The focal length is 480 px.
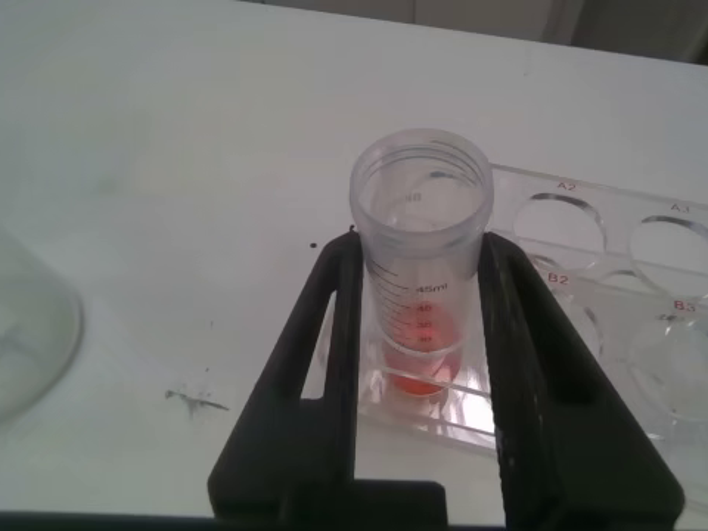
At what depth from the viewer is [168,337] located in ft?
0.701

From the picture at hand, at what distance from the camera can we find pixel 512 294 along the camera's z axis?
0.102 meters

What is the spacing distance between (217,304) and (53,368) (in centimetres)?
7.2

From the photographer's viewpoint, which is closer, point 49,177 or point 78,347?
point 78,347

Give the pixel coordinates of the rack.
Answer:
(677, 339)

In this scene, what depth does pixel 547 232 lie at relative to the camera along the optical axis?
0.226 meters

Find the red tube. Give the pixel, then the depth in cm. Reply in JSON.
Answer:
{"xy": [418, 266], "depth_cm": 11.8}

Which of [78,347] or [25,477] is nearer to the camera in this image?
[25,477]

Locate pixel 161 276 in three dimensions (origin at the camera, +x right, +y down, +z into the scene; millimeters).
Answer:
(-90, 5, 228)

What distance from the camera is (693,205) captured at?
0.224 m

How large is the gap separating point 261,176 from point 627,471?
220mm

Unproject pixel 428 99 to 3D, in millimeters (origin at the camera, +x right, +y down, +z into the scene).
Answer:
(43, -95, 272)

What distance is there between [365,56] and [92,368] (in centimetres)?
22.3

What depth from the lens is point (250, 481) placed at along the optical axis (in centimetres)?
6.7

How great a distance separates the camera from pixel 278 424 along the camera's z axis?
76mm

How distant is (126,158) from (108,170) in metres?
0.011

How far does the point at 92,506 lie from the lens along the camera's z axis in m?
0.182

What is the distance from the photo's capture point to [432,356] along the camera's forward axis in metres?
0.152

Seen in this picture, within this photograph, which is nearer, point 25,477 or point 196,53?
point 25,477
